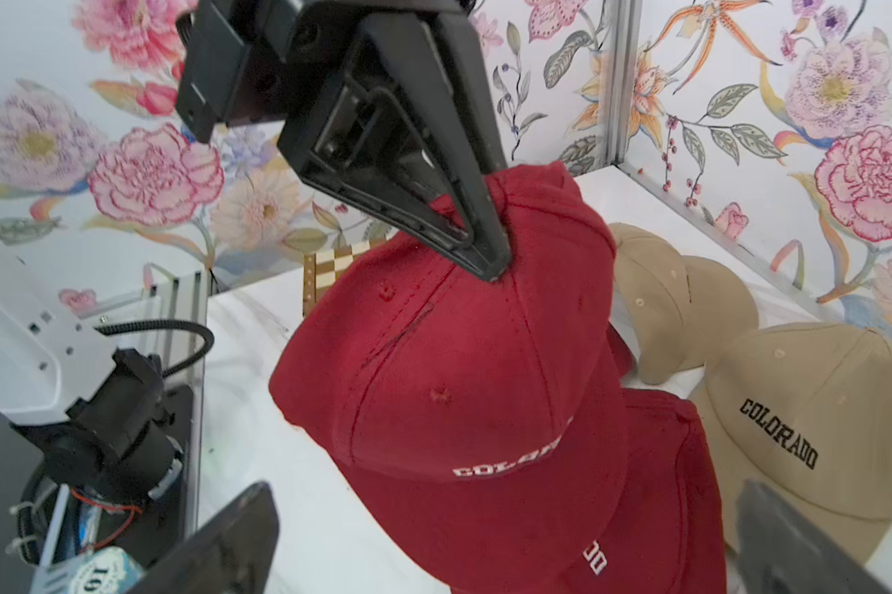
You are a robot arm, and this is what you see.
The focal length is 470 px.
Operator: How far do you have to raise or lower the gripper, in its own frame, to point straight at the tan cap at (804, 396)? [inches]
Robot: Move the gripper 7.7 inches down.
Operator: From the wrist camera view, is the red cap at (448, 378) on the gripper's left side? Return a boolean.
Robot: True
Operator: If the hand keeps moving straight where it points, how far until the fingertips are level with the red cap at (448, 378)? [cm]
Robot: It's 6.3 centimeters.
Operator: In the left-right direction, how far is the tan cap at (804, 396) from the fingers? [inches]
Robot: Looks like 10.1 inches to the right.
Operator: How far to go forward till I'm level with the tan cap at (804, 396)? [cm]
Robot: Around 24.4 centimeters forward.
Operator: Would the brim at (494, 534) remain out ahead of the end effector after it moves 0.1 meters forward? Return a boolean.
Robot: False
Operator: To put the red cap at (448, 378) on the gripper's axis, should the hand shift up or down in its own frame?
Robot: It's down in the gripper's frame.
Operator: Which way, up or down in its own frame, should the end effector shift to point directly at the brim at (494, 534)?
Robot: Move down.
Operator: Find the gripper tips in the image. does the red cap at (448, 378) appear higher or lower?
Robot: The red cap at (448, 378) is higher in the image.
